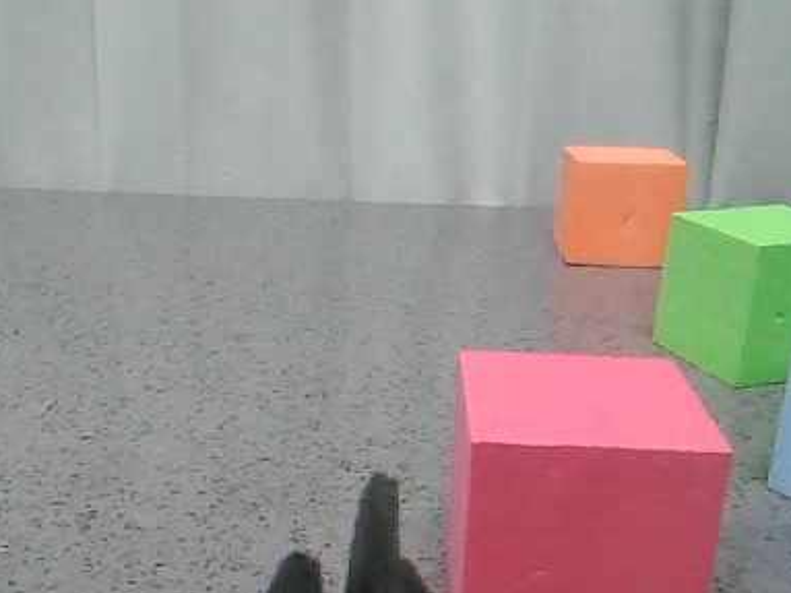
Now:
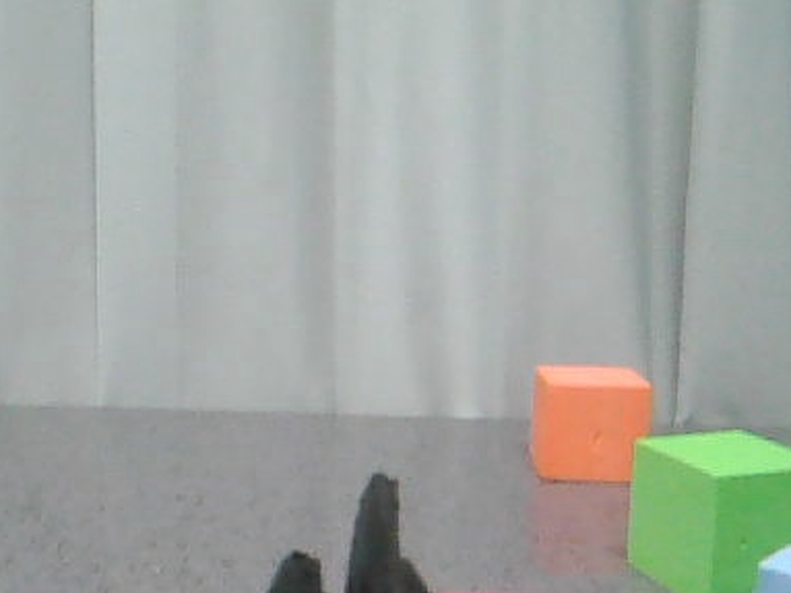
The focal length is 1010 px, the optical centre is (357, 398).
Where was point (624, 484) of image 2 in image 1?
[654, 268]
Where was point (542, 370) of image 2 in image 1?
[571, 150]
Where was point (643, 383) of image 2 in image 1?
[679, 161]
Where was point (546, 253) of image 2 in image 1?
[580, 23]
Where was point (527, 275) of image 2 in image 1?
[558, 49]
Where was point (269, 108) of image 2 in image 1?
out of view
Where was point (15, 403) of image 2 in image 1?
[17, 188]
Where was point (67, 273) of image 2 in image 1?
[64, 45]
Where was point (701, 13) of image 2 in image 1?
out of view
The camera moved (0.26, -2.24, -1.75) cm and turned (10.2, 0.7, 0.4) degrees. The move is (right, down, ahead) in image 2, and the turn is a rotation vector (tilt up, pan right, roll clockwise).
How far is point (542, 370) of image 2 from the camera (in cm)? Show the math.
Same point in image 1: (571, 150)
Lens distortion: small
Corrected for the turn = (571, 150) rotated by (-10.2, -0.7, -0.4) degrees = (551, 334)
Shift in y = 334 - 370 = -36 px
Pixels from centre = 334 - 398 = -64 px
Depth = (focal length · move down - pixels from centre · move ahead) / shift = (1010 · (-2.24) - (-64) · (-1.75)) / (-36) = (-2262.4 - 112) / (-36) = -2374.4 / (-36) = 66.0 cm
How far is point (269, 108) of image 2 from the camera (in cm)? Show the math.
Same point in image 1: out of view, so can't triangulate
Depth ≈ 74.3 cm
